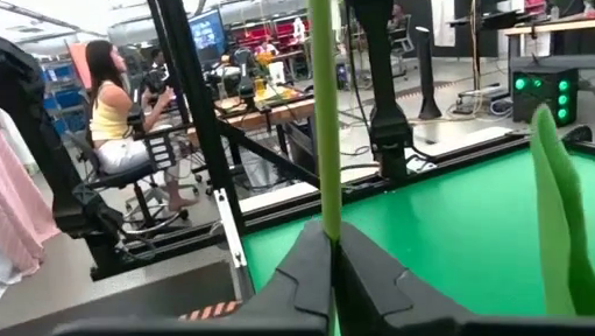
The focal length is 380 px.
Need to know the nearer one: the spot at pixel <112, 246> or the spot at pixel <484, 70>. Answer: the spot at pixel <112, 246>
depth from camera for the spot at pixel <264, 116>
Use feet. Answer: 6.5 ft
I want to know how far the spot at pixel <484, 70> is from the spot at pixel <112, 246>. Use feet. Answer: 16.8 ft
